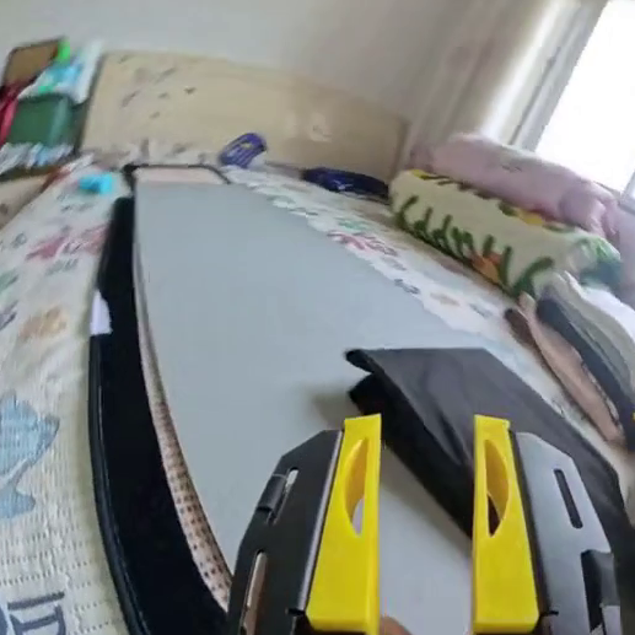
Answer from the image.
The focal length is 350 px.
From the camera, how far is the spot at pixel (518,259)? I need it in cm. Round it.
121 cm from the camera.
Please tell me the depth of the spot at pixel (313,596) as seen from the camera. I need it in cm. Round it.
Close to 6 cm.
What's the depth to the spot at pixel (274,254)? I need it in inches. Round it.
That's 34 in.
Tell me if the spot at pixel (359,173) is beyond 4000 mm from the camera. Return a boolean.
false
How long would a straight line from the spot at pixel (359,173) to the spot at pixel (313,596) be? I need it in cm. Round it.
Approximately 305 cm.
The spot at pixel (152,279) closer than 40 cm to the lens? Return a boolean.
false
